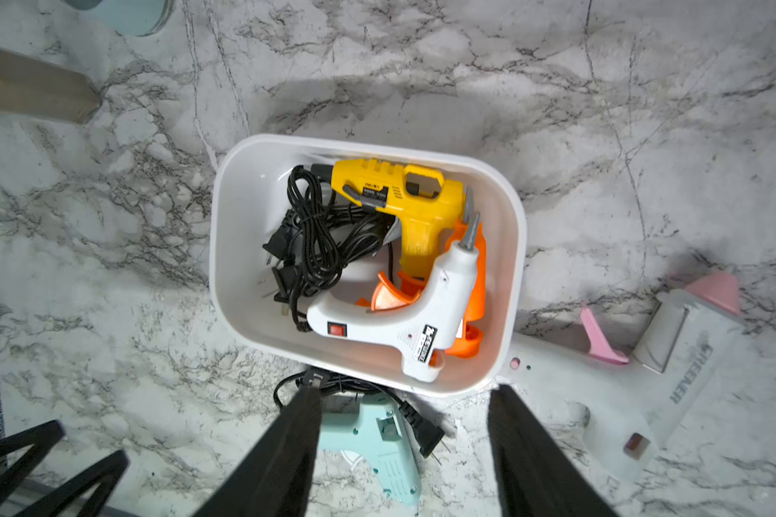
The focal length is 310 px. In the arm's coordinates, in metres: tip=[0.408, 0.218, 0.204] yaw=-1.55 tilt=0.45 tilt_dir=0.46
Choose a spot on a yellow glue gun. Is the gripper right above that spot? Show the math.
Yellow glue gun: pixel (392, 187)
Going straight down, the gripper lands at: (442, 299)
Error right in the picture ≈ -0.041 m
Error up in the picture ≈ 0.072 m
Picture right, in the arm's axes = (cos(yaw), sin(yaw)) = (cos(-1.55), sin(-1.55)) = (0.021, -1.000)
Picture up, in the arm's axes = (-sin(yaw), cos(yaw)) = (1.000, 0.021)
Move = error right × picture right + error up × picture up = -0.041 × (0.021, -1.000) + 0.072 × (1.000, 0.021) = (0.071, 0.043) m
Target = tip + move = (0.408, 0.218) + (0.071, 0.043) = (0.479, 0.261) m
Distance to move = √(0.071² + 0.043²) = 0.083 m
Lined up (within 0.02 m)? 0.083 ≥ 0.02, so no
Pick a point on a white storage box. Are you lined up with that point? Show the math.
White storage box: pixel (252, 177)
Going straight down, the gripper lands at: (442, 299)
Error right in the picture ≈ -0.173 m
Error up in the picture ≈ 0.082 m
Picture right, in the arm's axes = (cos(yaw), sin(yaw)) = (cos(-1.55), sin(-1.55)) = (0.021, -1.000)
Picture up, in the arm's axes = (-sin(yaw), cos(yaw)) = (1.000, 0.021)
Move = error right × picture right + error up × picture up = -0.173 × (0.021, -1.000) + 0.082 × (1.000, 0.021) = (0.078, 0.175) m
Target = tip + move = (0.408, 0.218) + (0.078, 0.175) = (0.486, 0.393) m
Distance to move = √(0.078² + 0.175²) = 0.192 m
Lined up (within 0.02 m)? 0.192 ≥ 0.02, so no
